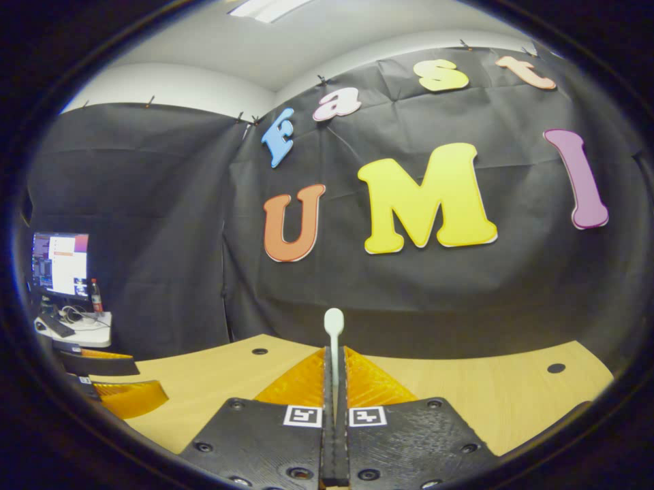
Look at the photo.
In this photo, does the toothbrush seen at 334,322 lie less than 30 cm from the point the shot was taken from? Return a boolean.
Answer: True
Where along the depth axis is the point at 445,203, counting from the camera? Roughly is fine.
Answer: 50 cm.
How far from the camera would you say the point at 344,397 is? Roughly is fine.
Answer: 8 cm.
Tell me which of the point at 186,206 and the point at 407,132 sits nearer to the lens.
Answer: The point at 407,132.
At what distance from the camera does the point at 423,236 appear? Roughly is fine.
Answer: 53 cm.
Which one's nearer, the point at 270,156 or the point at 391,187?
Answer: The point at 391,187.
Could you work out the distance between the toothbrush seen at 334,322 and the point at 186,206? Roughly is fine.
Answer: 116 cm.
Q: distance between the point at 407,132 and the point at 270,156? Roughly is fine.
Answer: 74 cm.
